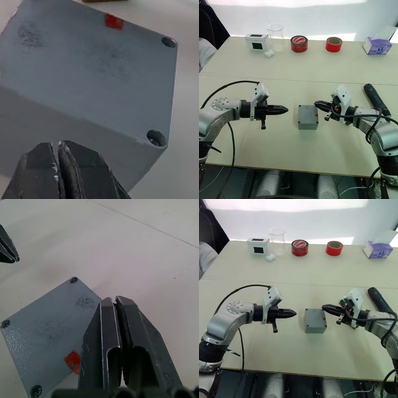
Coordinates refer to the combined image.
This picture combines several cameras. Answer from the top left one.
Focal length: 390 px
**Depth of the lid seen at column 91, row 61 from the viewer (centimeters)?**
Depth: 15.1 cm.

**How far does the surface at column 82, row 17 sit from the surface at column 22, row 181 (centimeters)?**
About 10.3 cm.

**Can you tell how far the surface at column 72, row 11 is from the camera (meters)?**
It's roughly 0.161 m from the lens.

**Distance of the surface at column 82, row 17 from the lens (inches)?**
It's roughly 6.4 in from the lens.

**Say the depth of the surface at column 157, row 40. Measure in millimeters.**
Depth: 170 mm.

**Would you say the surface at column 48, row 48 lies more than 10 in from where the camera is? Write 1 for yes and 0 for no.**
0

